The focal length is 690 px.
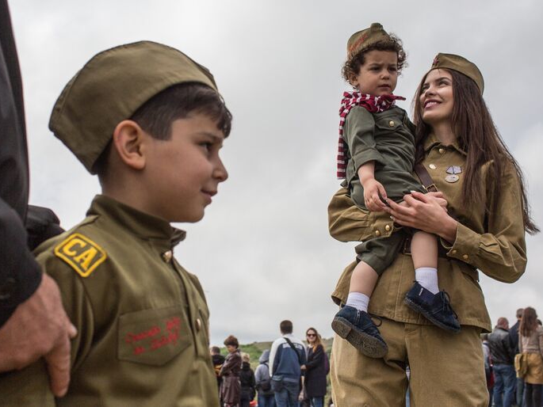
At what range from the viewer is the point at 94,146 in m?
1.79

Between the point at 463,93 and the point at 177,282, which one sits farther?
the point at 463,93

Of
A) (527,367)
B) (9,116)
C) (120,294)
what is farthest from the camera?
(527,367)

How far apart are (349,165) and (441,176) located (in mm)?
455

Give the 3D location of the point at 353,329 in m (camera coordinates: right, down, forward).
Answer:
(0.35, 0.55, 2.98)

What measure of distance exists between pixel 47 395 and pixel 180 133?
0.72 metres

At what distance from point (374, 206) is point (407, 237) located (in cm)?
22

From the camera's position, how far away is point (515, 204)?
10.3 ft

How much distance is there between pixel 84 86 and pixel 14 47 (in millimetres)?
341

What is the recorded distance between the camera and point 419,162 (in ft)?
11.2

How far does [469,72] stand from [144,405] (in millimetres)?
2538

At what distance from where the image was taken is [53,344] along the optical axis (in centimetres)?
136

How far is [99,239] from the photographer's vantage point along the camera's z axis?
166 centimetres

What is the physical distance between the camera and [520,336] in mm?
13239

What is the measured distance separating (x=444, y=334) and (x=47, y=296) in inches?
81.0

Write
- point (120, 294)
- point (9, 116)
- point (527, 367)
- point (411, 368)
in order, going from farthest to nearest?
1. point (527, 367)
2. point (411, 368)
3. point (120, 294)
4. point (9, 116)

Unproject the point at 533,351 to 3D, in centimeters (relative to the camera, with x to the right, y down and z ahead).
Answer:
(482, 274, 1276)

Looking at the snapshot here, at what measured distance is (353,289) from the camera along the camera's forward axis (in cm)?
309

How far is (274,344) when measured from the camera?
1313 centimetres

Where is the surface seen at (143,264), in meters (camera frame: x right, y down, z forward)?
(-0.32, 0.15, 1.69)

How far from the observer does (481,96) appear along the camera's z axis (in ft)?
11.3

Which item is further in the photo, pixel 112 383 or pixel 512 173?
pixel 512 173

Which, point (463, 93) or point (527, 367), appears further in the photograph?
point (527, 367)
